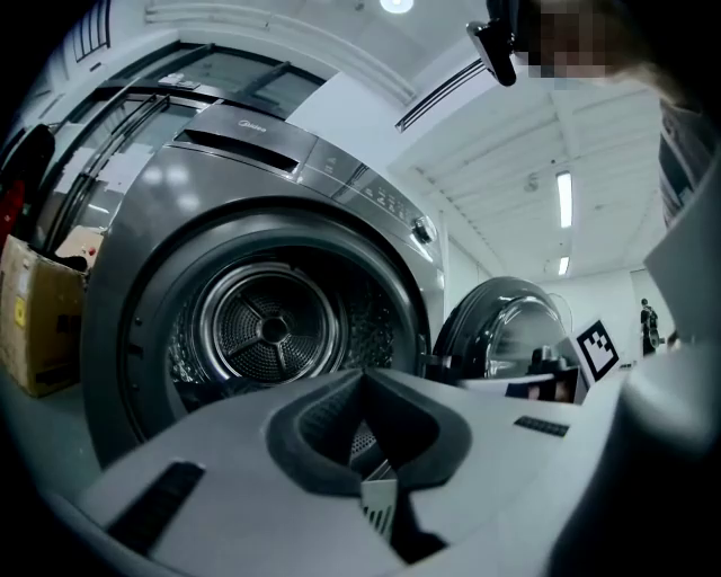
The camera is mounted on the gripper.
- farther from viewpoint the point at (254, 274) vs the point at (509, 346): point at (254, 274)
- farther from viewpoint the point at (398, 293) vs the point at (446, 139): point at (446, 139)
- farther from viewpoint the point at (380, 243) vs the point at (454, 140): point at (454, 140)
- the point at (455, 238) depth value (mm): 2754
